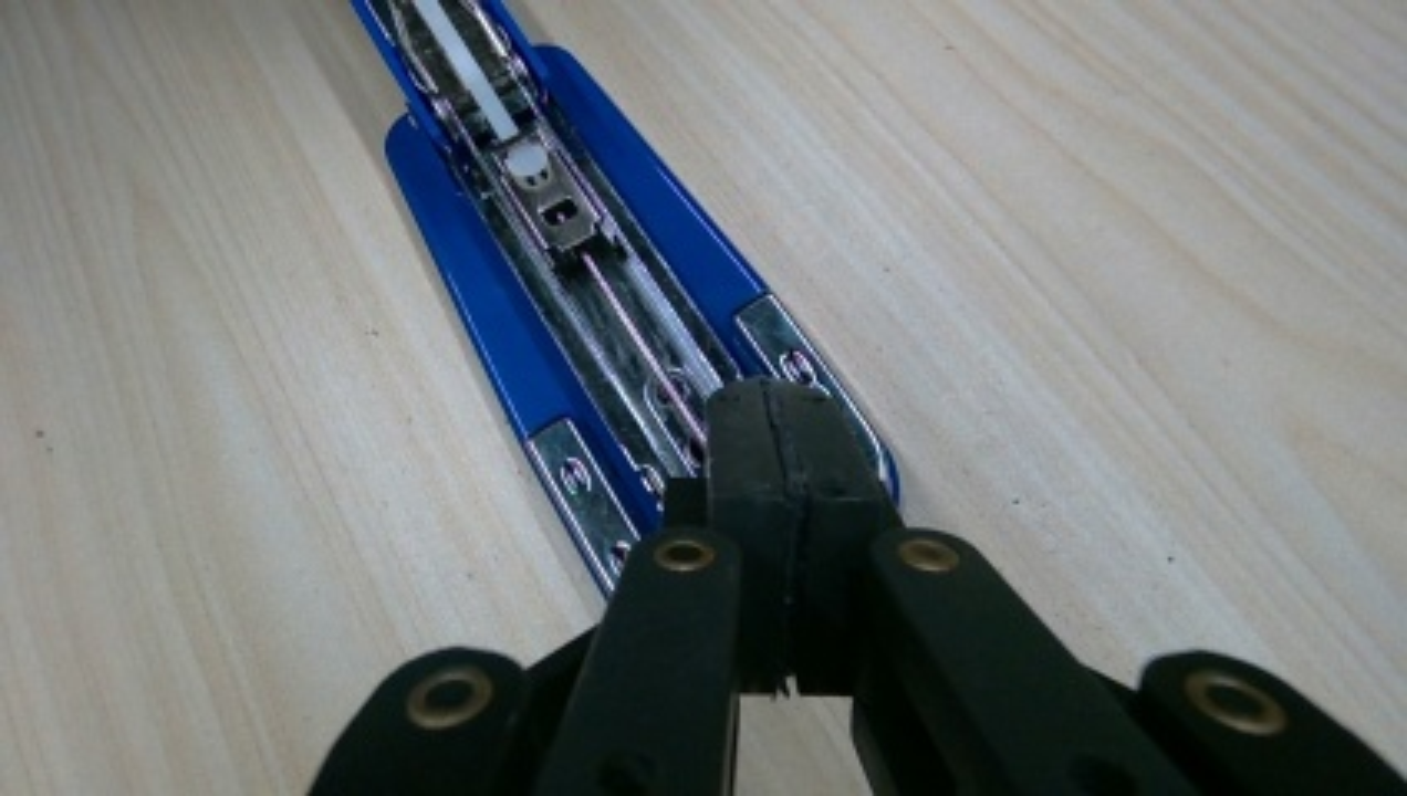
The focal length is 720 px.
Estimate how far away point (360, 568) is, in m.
0.140
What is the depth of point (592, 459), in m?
0.128
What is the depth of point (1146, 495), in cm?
13.3
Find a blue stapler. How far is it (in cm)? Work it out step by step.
Location: (622, 316)
Edge pixels: (470, 332), (696, 206)
Span in the image = sqrt((696 - 470)**2 + (332 - 206)**2) = 259 px
True span ~ 5.1 cm
Depth = focal length * true span / span in the image = 720 * 5.1 / 259 = 14.2 cm
